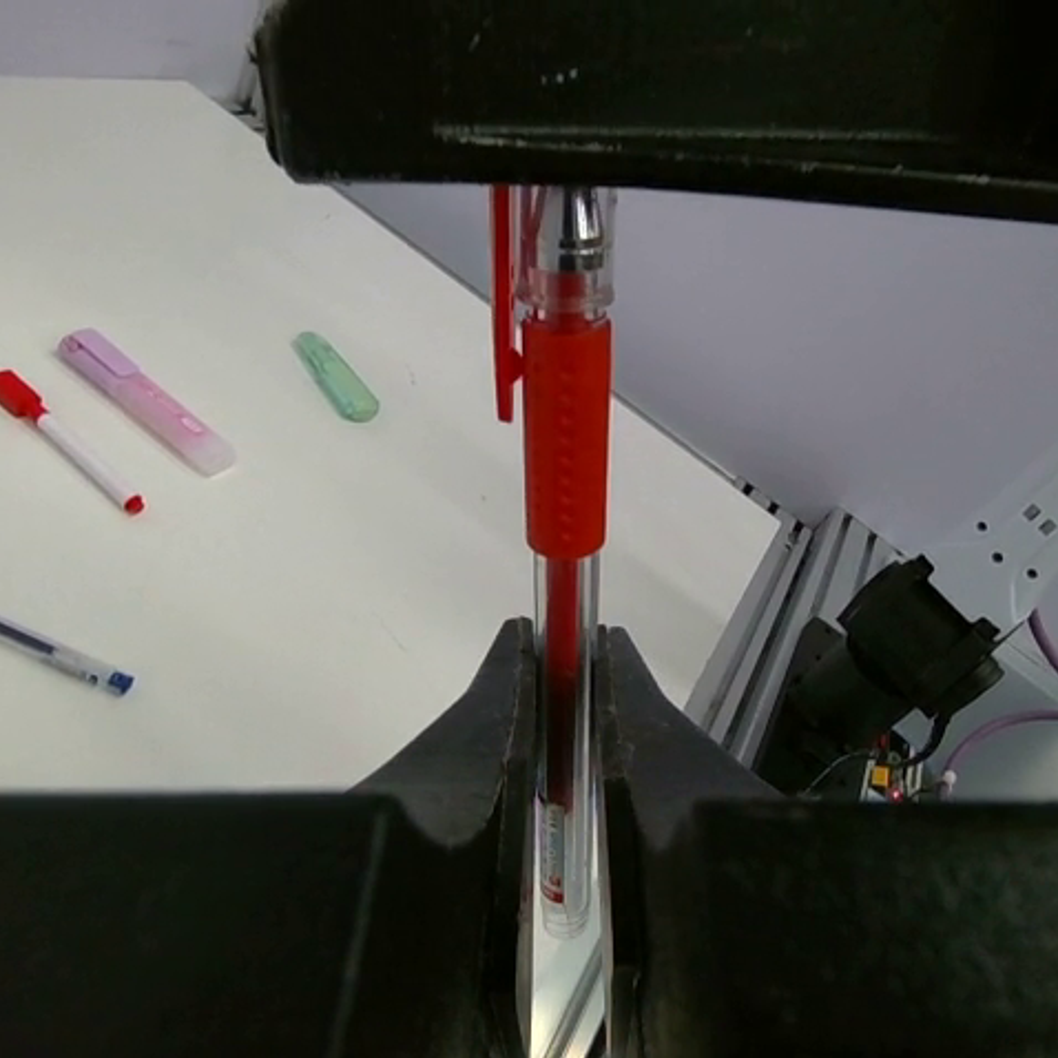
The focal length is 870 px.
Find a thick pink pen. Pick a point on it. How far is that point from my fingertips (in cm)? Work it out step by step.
Where the fingertips would meet: at (576, 651), depth ≈ 14.9 cm
Thick pink pen: at (89, 353), depth ≈ 48.5 cm
Forward = object depth − fingertip depth = 48.5 − 14.9 = 33.6 cm
Right of the fingertips ≈ -28.1 cm
Down from the fingertips ≈ -12.5 cm
Total distance = √(forward² + right² + down²) = √(33.6² + (-28.1)² + (-12.5)²) = 45.6 cm
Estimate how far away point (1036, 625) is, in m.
0.482
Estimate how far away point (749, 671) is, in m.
0.600
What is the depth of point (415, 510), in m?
0.545
